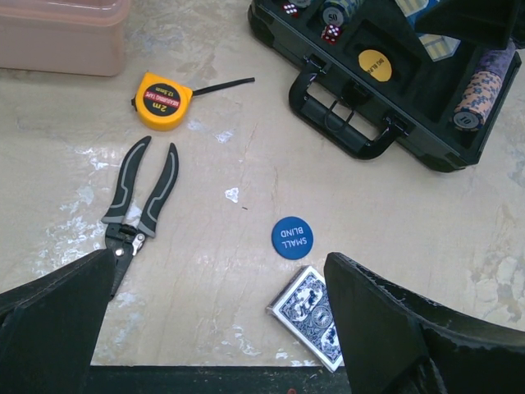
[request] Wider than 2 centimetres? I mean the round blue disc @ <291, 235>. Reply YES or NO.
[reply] YES.
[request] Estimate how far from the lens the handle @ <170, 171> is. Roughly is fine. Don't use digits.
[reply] Thirty-eight centimetres.
